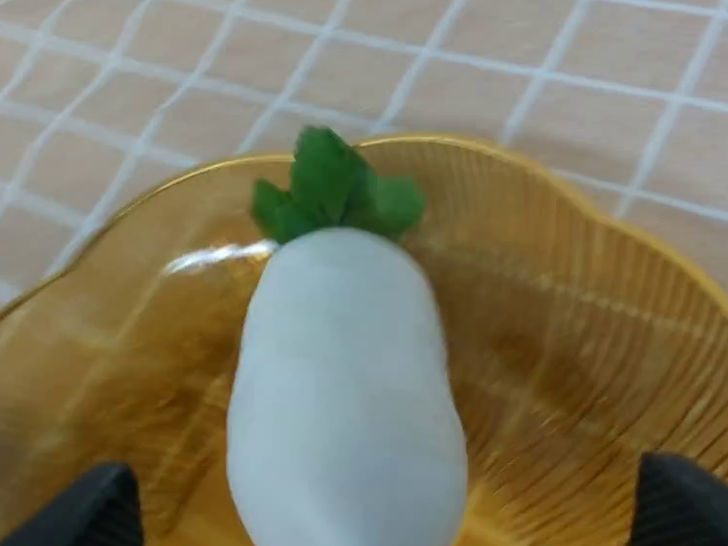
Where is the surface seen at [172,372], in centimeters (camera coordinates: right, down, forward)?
(-6.5, 3.4, 29.9)

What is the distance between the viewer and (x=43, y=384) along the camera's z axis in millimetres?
294

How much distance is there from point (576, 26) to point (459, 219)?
116 millimetres

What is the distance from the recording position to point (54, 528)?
94mm

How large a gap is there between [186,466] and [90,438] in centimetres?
3.3

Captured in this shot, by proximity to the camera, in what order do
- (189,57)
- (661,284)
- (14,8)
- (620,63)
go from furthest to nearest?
(14,8)
(189,57)
(620,63)
(661,284)

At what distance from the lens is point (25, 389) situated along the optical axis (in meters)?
0.292

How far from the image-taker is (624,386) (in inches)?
9.56

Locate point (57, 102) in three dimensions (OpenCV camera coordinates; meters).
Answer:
(-0.143, -0.080, 0.414)

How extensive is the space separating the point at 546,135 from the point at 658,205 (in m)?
0.050

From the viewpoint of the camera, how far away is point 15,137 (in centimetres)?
40.9

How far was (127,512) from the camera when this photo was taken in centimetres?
11.1

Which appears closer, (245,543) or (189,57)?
(245,543)

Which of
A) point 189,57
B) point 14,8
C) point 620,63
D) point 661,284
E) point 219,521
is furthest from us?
point 14,8

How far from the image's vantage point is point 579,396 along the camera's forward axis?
249 mm

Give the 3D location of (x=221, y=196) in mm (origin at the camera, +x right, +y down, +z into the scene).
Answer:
(-47, -25, 293)

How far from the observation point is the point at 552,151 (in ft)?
1.021

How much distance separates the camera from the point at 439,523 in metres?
0.196

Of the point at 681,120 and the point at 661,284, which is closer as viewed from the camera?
the point at 661,284

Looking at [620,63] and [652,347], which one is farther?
[620,63]

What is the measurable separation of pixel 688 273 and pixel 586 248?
0.095 ft

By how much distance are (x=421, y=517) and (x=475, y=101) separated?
186mm

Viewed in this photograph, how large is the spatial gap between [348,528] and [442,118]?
0.615 ft
